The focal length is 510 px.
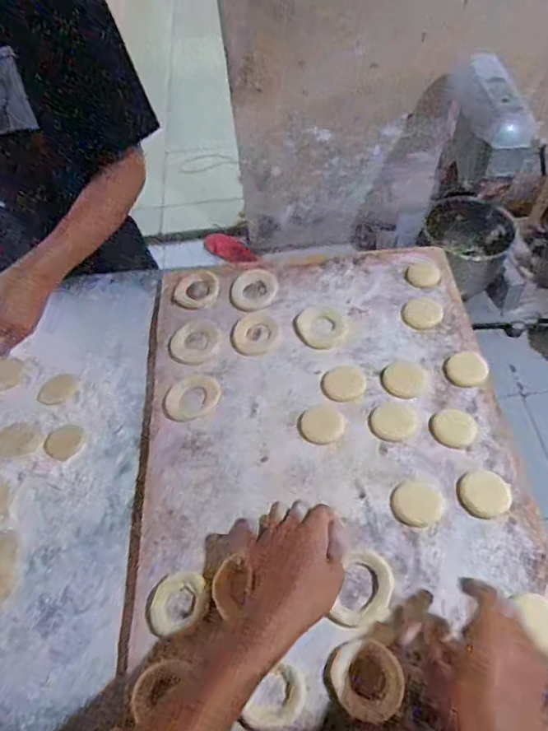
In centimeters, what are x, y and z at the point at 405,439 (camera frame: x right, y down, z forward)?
(15.0, 8.4, 58.6)

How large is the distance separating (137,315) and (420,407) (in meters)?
0.418

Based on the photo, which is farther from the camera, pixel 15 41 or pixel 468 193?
pixel 468 193

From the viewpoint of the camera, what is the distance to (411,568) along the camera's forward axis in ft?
1.661

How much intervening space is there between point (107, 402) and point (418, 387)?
39.8cm

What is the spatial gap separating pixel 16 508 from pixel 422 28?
179.8 cm

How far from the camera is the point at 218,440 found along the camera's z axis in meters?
0.607

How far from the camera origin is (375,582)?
1.632 ft

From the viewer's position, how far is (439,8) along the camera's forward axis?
1.600 metres

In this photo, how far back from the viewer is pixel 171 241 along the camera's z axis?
2.172 metres

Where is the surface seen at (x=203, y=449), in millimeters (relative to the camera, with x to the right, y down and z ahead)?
(-83, 99, 603)

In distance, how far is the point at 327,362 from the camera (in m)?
0.657

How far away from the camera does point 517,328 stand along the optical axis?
1779mm

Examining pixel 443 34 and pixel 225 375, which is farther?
pixel 443 34

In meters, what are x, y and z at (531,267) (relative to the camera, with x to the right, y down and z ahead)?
(0.869, -0.332, 1.730)

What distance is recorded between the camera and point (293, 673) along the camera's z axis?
458 mm

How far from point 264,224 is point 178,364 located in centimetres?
144.5

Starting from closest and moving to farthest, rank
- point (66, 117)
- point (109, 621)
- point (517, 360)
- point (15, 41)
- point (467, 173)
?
point (109, 621)
point (15, 41)
point (66, 117)
point (467, 173)
point (517, 360)

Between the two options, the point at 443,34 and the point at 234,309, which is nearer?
the point at 234,309

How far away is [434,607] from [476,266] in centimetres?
139.8

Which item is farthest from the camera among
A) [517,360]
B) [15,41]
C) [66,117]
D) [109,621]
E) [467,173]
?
[517,360]

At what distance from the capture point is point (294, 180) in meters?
1.901

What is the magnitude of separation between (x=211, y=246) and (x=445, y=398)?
166.4cm
